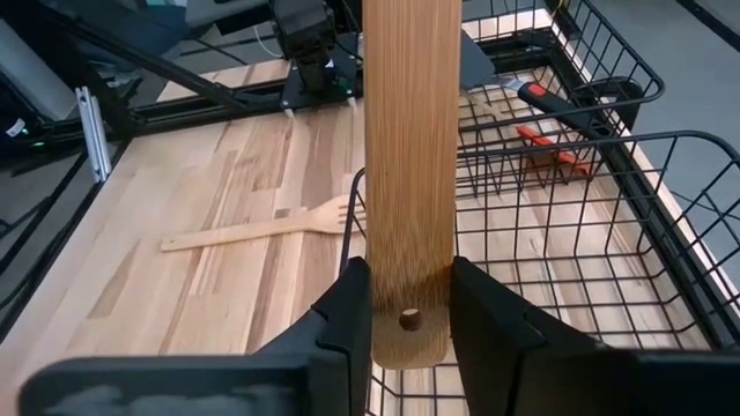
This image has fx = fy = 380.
**Question:** What is the direct line distance between pixel (94, 227) and pixel (257, 199) in centimetres? Leave out the unit.
**Answer:** 25.5

**Question:** What is the direct line distance between pixel (74, 213) and pixel (340, 193) in centimetres? Leave out the unit.
**Answer:** 42.8

**Question:** What is the direct line distance between pixel (655, 235) and pixel (679, 21) in centimetres? Leave out the unit.
**Answer:** 251.1

**Question:** What's the depth to pixel (340, 193) in centimetres? Leave out the unit.
**Answer:** 48.5

**Question:** depth check: pixel (655, 235) vs pixel (257, 199), which is farther
**Answer:** pixel (257, 199)

**Question:** the depth at pixel (94, 227) in centimetres? Leave out the unit.
**Answer:** 53.9

